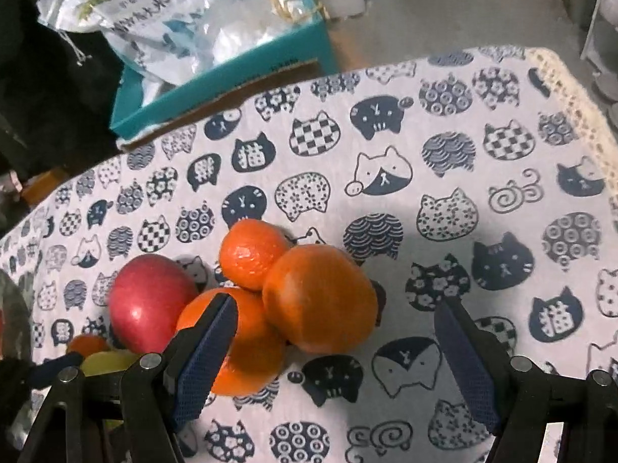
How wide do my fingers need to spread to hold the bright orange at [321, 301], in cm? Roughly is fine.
6cm
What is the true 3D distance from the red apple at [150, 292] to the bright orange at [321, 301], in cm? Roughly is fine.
11cm
